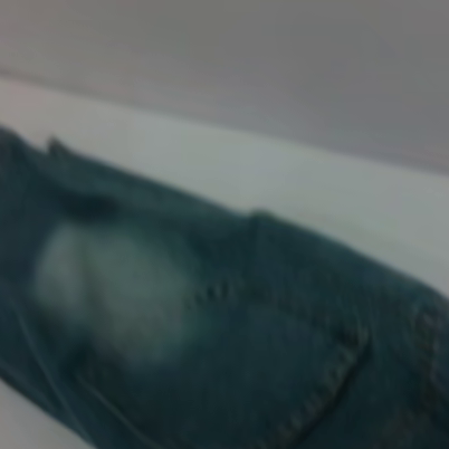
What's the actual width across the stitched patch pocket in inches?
4.3 inches
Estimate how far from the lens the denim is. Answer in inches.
14.2 inches
